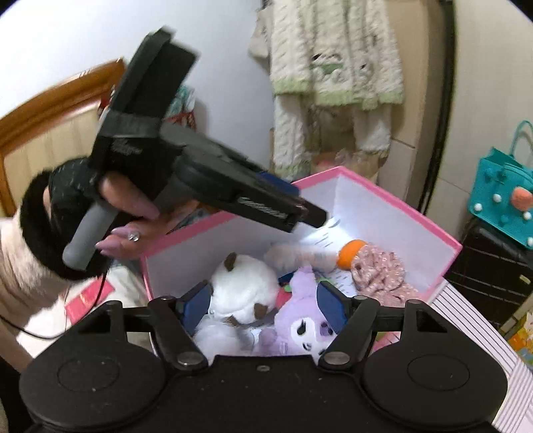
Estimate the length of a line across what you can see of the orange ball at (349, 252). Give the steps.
Physical size ≈ 4.7 cm
Edges: (339, 268), (358, 239)
Size in the image = √((358 - 339)² + (268 - 239)²) = 35 px
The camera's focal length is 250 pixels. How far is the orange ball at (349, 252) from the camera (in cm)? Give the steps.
Distance from the camera = focal length · physical size / size in the image = 250 · 4.7 / 35 = 33.6 cm
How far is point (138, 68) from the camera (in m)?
0.10
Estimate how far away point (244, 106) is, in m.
1.30
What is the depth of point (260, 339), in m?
0.23
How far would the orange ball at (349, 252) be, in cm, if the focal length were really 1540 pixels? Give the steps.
Distance from the camera = focal length · physical size / size in the image = 1540 · 4.7 / 35 = 206.8 cm
